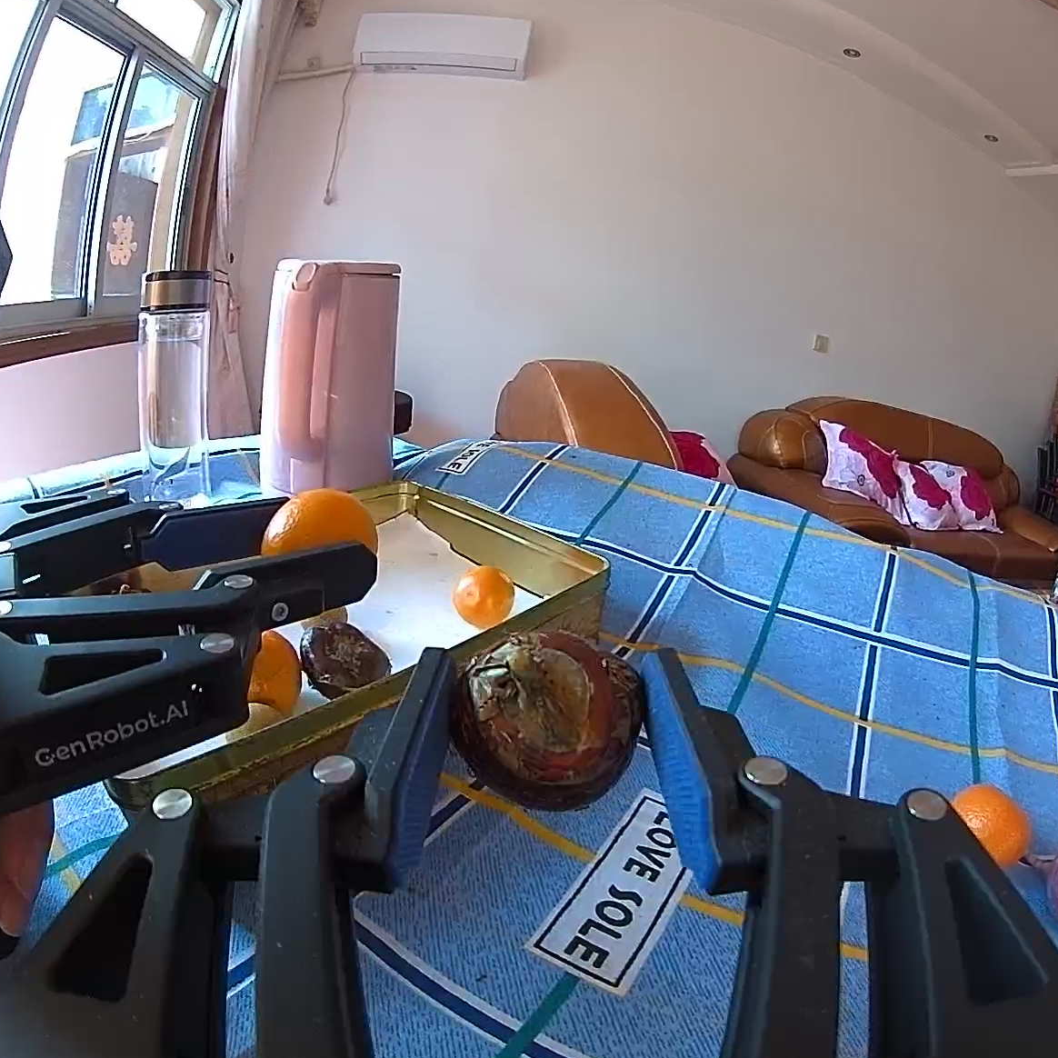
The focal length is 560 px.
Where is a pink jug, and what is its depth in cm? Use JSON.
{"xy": [334, 313], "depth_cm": 41.3}
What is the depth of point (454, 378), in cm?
248.2
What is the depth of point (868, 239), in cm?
239.3
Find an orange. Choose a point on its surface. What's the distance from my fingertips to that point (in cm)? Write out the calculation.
Where the fingertips would meet: pixel (549, 672), depth ≈ 12.9 cm
Orange: pixel (484, 592), depth ≈ 31.3 cm
Forward = object depth − fingertip depth = 31.3 − 12.9 = 18.4 cm
Right of the fingertips ≈ -3.5 cm
Down from the fingertips ≈ 0.5 cm
Total distance = √(forward² + right² + down²) = √(18.4² + (-3.5)² + 0.5²) = 18.7 cm
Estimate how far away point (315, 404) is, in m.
0.423
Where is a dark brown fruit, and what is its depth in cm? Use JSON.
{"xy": [545, 711], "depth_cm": 10.3}
